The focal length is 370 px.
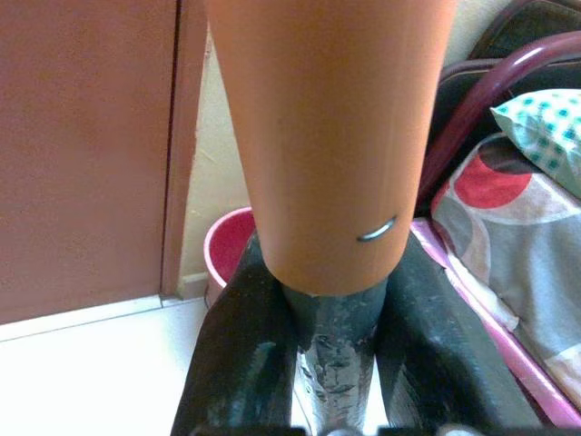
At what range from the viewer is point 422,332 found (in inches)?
2.30

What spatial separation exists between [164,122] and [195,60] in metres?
0.114

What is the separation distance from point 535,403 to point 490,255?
249 mm

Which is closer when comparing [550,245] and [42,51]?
[42,51]

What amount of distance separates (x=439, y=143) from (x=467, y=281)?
10.61 inches

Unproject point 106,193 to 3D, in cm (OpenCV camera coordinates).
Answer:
(-32.8, -4.0, 63.8)

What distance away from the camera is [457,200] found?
72.4 cm

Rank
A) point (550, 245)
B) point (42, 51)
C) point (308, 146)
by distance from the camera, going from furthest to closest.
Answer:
point (550, 245) > point (42, 51) > point (308, 146)

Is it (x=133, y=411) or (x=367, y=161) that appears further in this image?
(x=133, y=411)

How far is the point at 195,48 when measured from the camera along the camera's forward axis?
52.5cm

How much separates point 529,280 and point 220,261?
1.839ft

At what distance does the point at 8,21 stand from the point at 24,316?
59.1 cm

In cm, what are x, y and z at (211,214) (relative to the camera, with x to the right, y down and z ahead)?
(-17.4, -0.3, 76.5)

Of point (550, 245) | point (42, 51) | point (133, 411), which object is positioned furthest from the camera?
point (133, 411)

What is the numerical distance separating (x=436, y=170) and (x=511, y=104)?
0.172 meters

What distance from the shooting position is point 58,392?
2.293 feet

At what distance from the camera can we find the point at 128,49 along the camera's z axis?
1.642 ft

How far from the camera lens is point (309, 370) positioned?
0.080 metres

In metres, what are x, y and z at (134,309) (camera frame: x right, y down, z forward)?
(-0.368, 0.213, 0.842)

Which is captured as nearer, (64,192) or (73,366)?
(64,192)

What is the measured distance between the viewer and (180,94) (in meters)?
0.564

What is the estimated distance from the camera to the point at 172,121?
0.593 metres

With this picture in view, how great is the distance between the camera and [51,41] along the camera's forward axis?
1.511 ft
